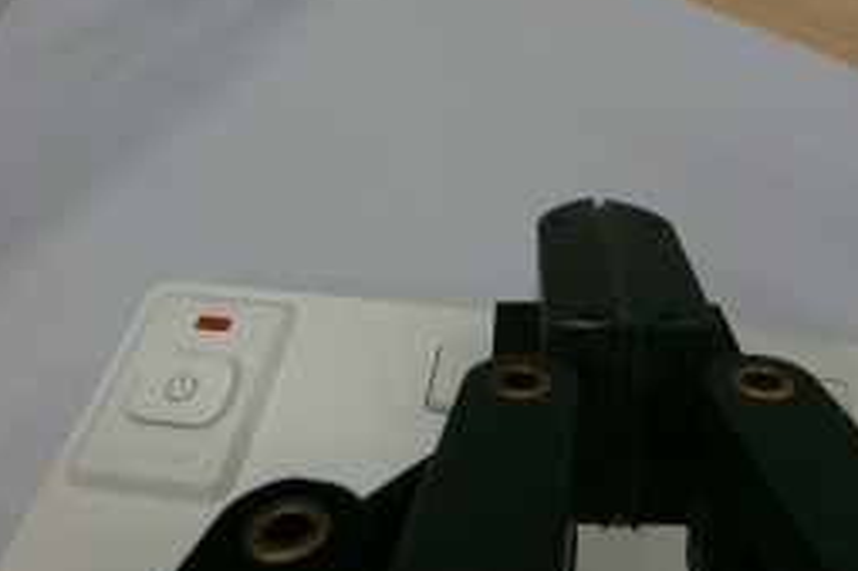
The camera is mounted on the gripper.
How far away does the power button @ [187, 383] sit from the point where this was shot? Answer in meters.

Close to 0.13 m.

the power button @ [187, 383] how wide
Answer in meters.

It measures about 0.02 m.

